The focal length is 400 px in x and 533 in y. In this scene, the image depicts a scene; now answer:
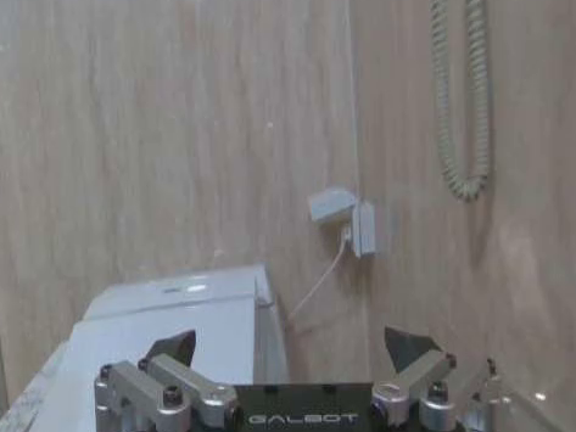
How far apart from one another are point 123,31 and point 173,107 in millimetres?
187

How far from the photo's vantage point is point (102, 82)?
973mm

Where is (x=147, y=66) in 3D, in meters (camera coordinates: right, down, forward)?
(-0.353, -0.282, 0.976)

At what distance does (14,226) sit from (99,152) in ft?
0.87

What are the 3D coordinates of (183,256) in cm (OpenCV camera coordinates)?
(-27.3, 7.7, 101.0)

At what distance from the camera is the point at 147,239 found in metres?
1.00

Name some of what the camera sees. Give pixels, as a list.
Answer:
- lid [169, 331]

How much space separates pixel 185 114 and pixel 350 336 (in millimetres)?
609

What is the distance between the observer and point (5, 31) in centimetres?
95.5

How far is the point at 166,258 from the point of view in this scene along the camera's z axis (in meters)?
1.01

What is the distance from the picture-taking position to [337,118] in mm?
1008

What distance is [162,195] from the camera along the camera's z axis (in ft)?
3.27

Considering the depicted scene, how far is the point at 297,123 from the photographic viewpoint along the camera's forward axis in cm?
100.6

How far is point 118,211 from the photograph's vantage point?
3.248ft

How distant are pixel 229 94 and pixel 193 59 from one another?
11.2 centimetres
